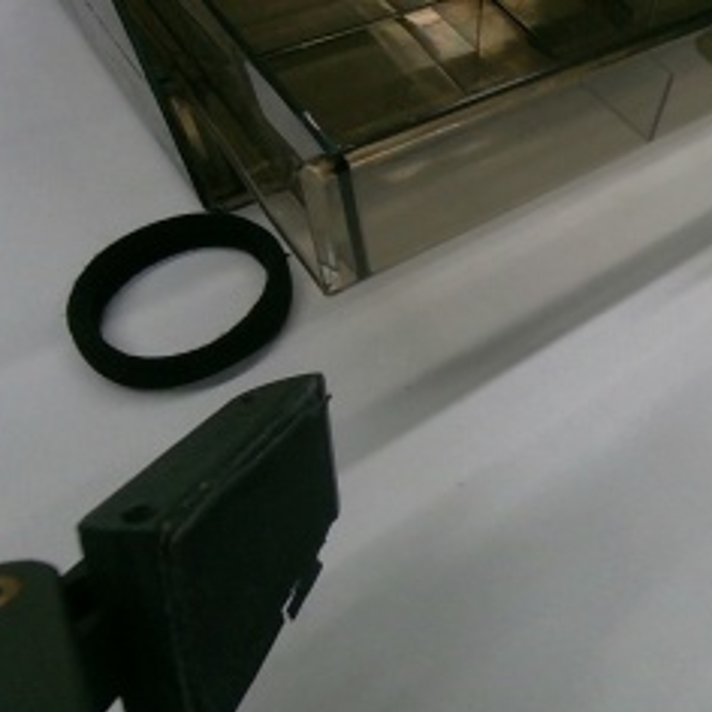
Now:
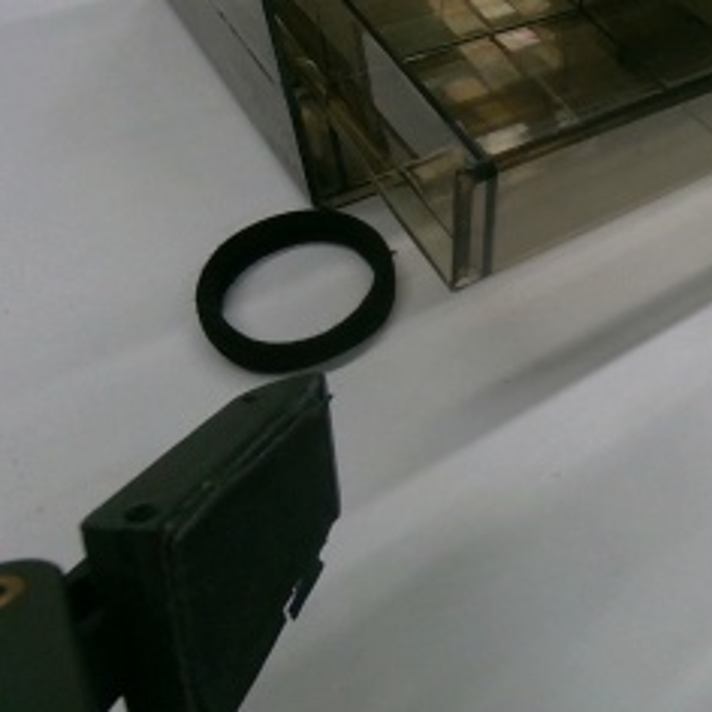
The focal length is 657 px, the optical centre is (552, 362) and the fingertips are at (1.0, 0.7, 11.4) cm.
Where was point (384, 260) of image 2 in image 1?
[280, 264]
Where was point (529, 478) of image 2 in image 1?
[431, 490]
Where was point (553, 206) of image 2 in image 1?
[440, 199]
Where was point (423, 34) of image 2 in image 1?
[326, 16]
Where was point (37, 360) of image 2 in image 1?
out of view
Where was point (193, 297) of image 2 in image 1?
[64, 313]
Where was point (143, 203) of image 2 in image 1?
[17, 213]
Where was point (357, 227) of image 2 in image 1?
[251, 230]
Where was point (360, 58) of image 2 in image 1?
[228, 48]
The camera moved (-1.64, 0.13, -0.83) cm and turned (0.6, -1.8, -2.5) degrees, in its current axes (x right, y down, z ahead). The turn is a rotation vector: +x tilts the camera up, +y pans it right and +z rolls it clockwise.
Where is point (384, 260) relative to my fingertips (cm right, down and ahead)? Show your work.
Same point in image 1: (280, 264)
Lens distortion: small
Corrected for the turn = (280, 264) rotated by (-0.6, 1.8, 2.5) degrees = (309, 261)
Shift in x = 309 - 384 = -75 px
Pixels from centre = 309 - 552 = -243 px
Depth = (focal length × move right - pixels from centre × move ahead) / shift = (657 × (-1.64) - (-243) × (-0.83)) / (-75) = (-1077.48 - 201.69) / (-75) = -1279.17 / (-75) = 17.1 cm
Right of the camera = (x - centre x) × depth / focal length = (384 - 552) × 17.1 / 657 = -4.4 cm
Down from the camera = (y - centre y) × depth / focal length = (260 - 362) × 17.1 / 657 = -2.7 cm
Offset = (right, down, depth) - fingertips = (-4.4, -2.7, 17.1) - (1.0, 0.7, 11.4) = (-5.4, -3.4, 5.7) cm
Between the fingers? no
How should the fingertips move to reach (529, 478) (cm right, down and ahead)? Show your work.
Same point in image 1: (431, 490)
Lens distortion: small
Corrected for the turn = (431, 490) rotated by (-0.6, 1.8, 2.5) degrees = (446, 492)
Shift in x = 446 - 529 = -83 px
Pixels from centre = 446 - 552 = -106 px
Depth = (focal length × move right - pixels from centre × move ahead) / shift = (657 × (-1.64) - (-106) × (-0.83)) / (-83) = (-1077.48 - 87.98) / (-83) = -1165.46 / (-83) = 14.0 cm
Right of the camera = (x - centre x) × depth / focal length = (529 - 552) × 14.0 / 657 = -0.5 cm
Down from the camera = (y - centre y) × depth / focal length = (478 - 362) × 14.0 / 657 = 2.5 cm
Offset = (right, down, depth) - fingertips = (-0.5, 2.5, 14.0) - (1.0, 0.7, 11.4) = (-1.5, 1.8, 2.6) cm
Between the fingers? no
